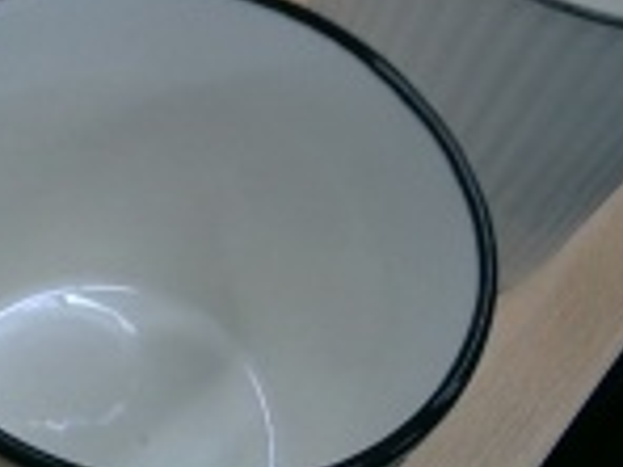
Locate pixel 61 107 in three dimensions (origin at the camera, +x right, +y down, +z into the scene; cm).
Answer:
(-4.5, -2.2, 15.8)

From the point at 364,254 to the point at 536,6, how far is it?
0.054 meters

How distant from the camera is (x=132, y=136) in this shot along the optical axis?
171 mm

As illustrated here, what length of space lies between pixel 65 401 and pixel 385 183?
9.0 cm

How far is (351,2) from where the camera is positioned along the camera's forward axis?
0.634ft

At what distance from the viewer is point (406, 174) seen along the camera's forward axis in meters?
0.147

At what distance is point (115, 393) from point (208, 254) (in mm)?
37

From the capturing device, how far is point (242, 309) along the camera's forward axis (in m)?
0.203

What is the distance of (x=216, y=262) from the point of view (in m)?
0.199

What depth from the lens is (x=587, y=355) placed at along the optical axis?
0.826 feet

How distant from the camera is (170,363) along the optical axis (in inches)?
8.12

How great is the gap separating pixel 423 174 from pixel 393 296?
0.077ft

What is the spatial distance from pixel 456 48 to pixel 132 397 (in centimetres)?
10.0

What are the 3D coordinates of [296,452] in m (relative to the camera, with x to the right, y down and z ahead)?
(-0.004, 0.044, 0.192)

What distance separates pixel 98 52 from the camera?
15.0 cm

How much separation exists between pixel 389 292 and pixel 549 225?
0.240 feet

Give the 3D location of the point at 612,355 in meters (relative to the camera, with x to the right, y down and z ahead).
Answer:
(0.076, 0.031, 0.254)

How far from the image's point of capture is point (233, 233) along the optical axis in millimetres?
190
